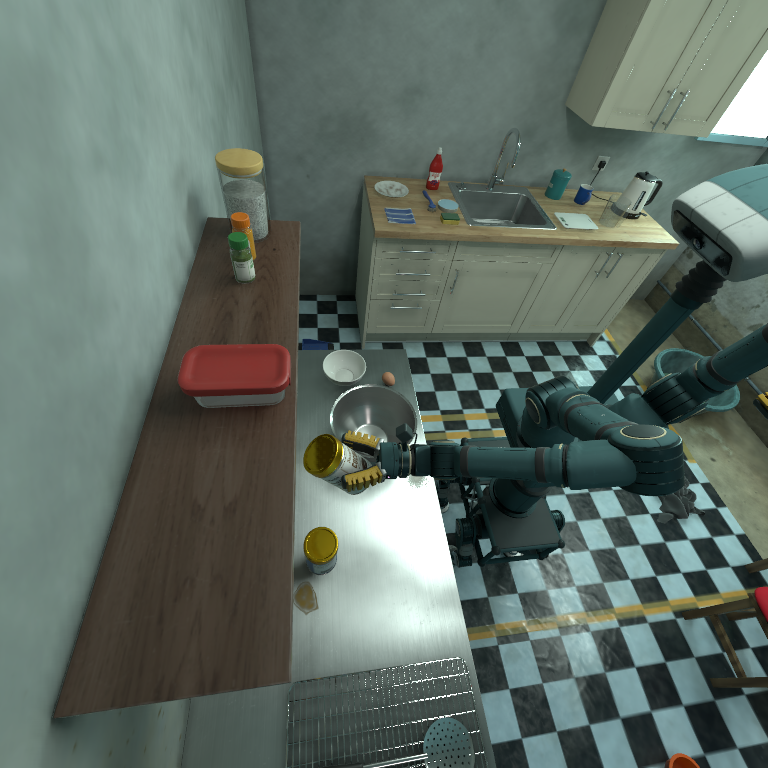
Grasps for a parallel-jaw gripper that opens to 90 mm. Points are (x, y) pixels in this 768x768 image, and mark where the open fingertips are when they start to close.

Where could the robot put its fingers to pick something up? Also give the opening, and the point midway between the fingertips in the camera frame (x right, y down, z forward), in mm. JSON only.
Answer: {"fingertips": [[225, 252], [255, 249]], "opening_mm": 60, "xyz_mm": [-302, -281, 802]}

